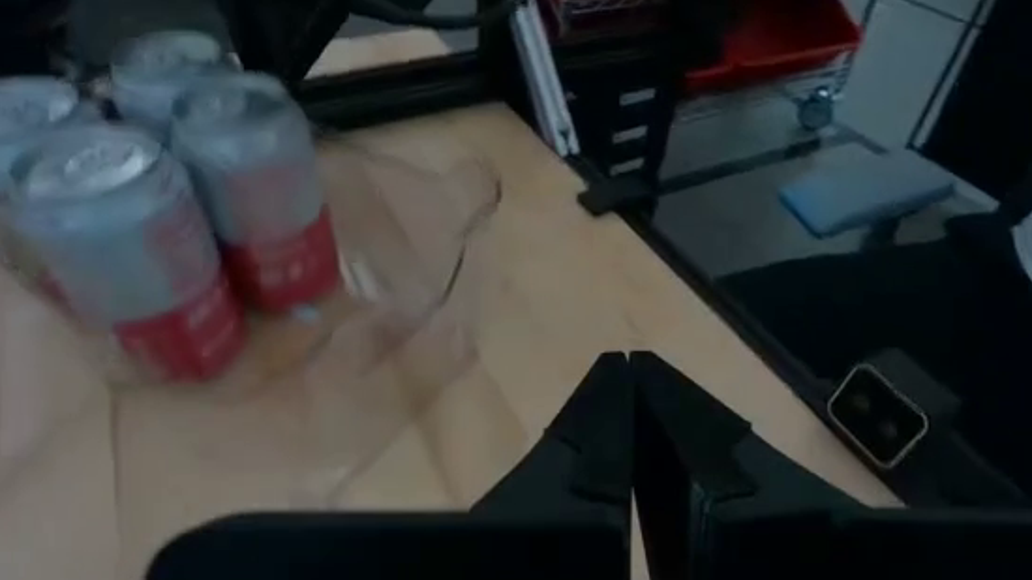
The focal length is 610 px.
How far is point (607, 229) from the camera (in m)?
0.45
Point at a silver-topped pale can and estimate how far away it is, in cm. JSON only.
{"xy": [166, 61], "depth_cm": 32.6}
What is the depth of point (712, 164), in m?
2.33
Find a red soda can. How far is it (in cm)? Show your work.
Location: (241, 128)
Endpoints: (214, 77), (313, 298)
Span in pixels = √((313 - 214)² + (298 - 77)²) = 242 px
Physical span ≈ 13.0 cm
Distance = focal length · physical span / span in pixels = 610 · 13.0 / 242 = 32.8 cm
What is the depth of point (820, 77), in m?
2.35
